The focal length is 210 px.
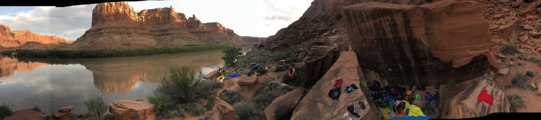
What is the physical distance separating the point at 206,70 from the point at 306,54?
454 inches

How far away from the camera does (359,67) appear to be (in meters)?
5.36

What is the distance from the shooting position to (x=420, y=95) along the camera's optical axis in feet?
16.8

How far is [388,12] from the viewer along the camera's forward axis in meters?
4.51

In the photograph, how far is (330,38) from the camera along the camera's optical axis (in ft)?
46.4

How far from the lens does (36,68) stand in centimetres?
2111

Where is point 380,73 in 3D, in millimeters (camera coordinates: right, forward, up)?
(3012, 5684, -357)

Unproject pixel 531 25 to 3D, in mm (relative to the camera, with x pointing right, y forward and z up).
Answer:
(7859, 6238, 1044)

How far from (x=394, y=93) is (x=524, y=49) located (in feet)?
13.8

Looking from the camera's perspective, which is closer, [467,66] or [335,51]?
[467,66]

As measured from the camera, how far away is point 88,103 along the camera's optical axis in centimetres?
773

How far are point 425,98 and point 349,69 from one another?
193 cm

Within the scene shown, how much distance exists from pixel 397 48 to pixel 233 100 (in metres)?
6.06

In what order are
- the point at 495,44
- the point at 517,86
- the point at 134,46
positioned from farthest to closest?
the point at 134,46
the point at 495,44
the point at 517,86

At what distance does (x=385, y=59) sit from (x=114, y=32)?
74.6 metres

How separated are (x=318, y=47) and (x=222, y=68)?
339 inches

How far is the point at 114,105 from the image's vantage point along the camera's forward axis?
22.3ft

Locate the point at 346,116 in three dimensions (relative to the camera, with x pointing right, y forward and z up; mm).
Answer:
(1464, 4012, -1091)

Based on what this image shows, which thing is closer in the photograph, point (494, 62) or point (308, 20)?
point (494, 62)

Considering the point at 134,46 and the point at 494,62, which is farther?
the point at 134,46

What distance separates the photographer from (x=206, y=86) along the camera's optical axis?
980 cm

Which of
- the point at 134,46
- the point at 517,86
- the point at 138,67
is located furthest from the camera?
the point at 134,46

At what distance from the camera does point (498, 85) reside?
15.5 feet
